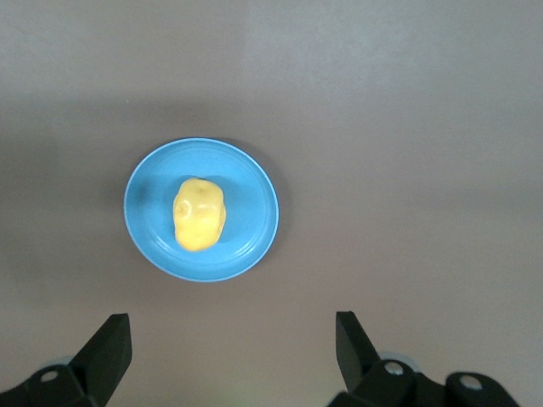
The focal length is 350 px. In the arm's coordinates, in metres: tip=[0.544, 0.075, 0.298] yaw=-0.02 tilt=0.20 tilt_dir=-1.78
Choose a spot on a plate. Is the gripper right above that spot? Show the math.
Plate: pixel (215, 161)
Where the gripper would land: (254, 167)
Offset right in the image ~ -0.049 m
Offset up in the image ~ 0.008 m
Image right, in the arm's axes = (cos(yaw), sin(yaw)) = (cos(-0.02), sin(-0.02)) = (1.000, -0.020)
Image up, in the arm's axes = (-sin(yaw), cos(yaw)) = (0.020, 1.000)
Move = offset right * image right + offset up * image up = -0.049 * (1.000, -0.020) + 0.008 * (0.020, 1.000) = (-0.049, 0.009) m
New position = tip + move = (0.544, 0.075) + (-0.049, 0.009) = (0.495, 0.084) m
Length of the move = sqrt((-0.049)**2 + 0.009**2) = 0.050 m
Lined up (within 0.02 m)? 0.050 >= 0.02, so no
